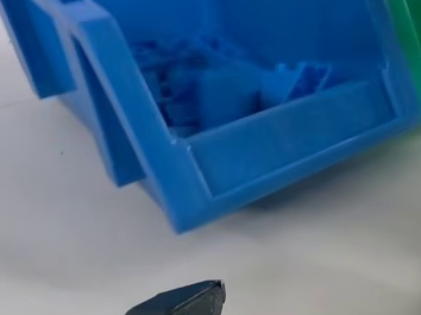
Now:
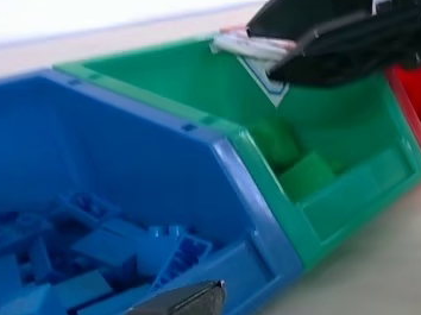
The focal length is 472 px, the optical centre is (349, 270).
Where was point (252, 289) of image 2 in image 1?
[374, 124]
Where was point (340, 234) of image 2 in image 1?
out of view
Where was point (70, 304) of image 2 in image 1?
[201, 119]
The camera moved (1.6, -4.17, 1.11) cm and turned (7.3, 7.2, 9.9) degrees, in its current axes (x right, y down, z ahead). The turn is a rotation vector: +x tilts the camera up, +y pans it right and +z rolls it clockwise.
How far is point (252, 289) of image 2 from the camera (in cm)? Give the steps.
In image 1: (374, 124)
Lens distortion: small
Without the rotation = (374, 124) rotated by (-7.3, -7.2, -9.9) degrees = (295, 190)
Shift in y = 190 − 289 = -99 px
Pixels from centre = 190 − 270 = -80 px
Depth = (focal length × move down − pixels from centre × move ahead) ÷ shift = (472 × (-4.17) − (-80) × 1.11) ÷ (-99) = (-1968.24 − (-88.8)) ÷ (-99) = -1879.44 ÷ (-99) = 19.0 cm
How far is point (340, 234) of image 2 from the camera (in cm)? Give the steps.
In image 1: out of view, so can't triangulate
Depth by eye ≈ 22.4 cm
